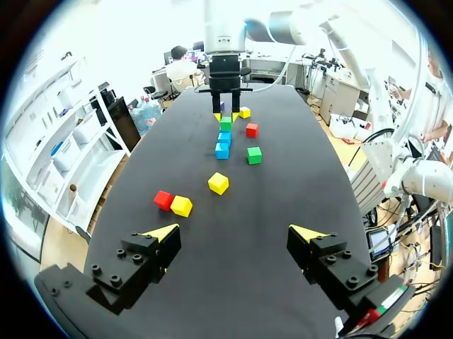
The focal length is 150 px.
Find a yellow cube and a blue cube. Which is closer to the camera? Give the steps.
Yellow cube: at (217, 183), depth: about 30.5 cm
Blue cube: at (222, 150), depth: about 37.0 cm
Comparison: 30.5 < 37.0
Closer: yellow cube
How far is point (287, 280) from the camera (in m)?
0.191
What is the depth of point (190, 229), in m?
0.268
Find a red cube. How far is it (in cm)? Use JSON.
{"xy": [164, 199], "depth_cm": 28.4}
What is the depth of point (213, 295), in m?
0.183
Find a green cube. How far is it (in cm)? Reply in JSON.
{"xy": [253, 152], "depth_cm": 35.9}
